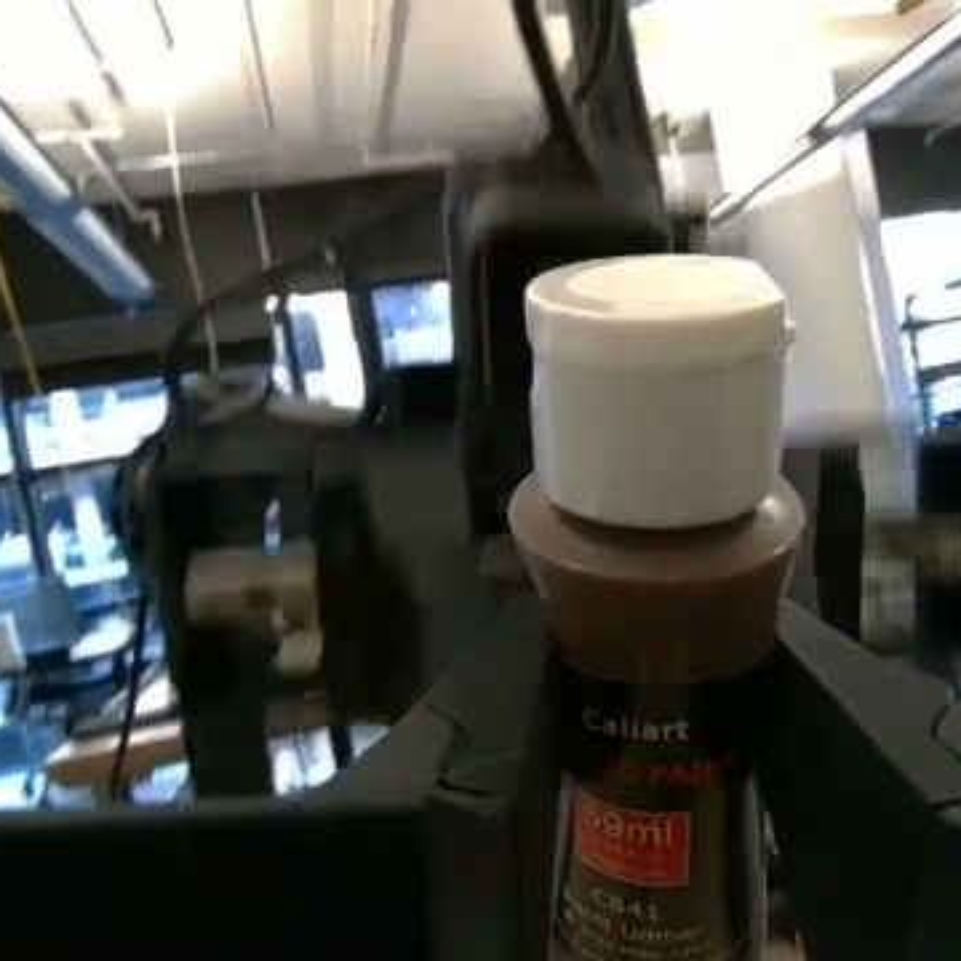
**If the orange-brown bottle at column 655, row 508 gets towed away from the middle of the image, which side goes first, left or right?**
Right

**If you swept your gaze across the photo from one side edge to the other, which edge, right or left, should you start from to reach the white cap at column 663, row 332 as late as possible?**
Left

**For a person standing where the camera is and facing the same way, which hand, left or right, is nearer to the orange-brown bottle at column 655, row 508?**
Right

